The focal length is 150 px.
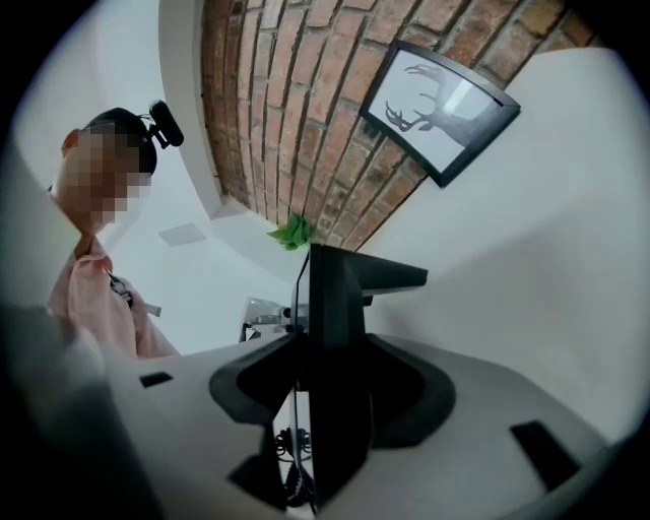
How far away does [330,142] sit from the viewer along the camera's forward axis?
0.296m

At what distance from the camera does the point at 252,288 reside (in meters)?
0.657

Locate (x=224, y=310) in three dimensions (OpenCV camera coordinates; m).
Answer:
(-0.476, 0.240, 0.592)

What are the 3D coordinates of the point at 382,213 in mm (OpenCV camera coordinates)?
(138, -116, 386)

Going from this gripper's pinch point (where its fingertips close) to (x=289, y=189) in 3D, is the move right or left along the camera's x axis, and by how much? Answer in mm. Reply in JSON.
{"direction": "left", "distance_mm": 125}

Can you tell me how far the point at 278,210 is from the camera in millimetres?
586

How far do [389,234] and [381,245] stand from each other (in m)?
0.038

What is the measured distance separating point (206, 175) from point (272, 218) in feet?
1.096

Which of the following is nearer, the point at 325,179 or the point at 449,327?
the point at 449,327

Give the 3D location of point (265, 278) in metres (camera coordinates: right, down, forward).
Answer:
(-0.287, 0.095, 0.645)

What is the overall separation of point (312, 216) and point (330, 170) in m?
0.199

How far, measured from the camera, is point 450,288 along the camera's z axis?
139 mm

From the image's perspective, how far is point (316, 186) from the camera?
412 millimetres

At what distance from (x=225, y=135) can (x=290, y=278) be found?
0.585 m

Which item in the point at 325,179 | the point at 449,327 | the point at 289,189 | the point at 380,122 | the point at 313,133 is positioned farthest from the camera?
the point at 289,189

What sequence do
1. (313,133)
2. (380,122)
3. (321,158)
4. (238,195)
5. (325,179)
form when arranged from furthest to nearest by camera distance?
(238,195), (325,179), (321,158), (313,133), (380,122)

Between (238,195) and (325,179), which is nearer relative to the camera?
(325,179)

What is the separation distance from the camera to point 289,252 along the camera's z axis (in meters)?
0.648

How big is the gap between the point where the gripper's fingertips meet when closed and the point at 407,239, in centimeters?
23.3

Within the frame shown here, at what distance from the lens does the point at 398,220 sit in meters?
0.326

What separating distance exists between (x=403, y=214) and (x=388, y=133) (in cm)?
16.8

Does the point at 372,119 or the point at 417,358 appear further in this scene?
the point at 372,119

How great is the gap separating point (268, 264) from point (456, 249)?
613 mm

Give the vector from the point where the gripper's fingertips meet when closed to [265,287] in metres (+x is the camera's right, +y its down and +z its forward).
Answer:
(-0.293, 0.089, 0.565)

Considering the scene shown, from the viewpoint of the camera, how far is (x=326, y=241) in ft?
1.969

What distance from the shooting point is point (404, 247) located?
0.872 feet

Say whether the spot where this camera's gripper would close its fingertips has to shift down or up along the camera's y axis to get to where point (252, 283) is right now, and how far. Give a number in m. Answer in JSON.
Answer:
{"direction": "down", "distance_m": 0.072}
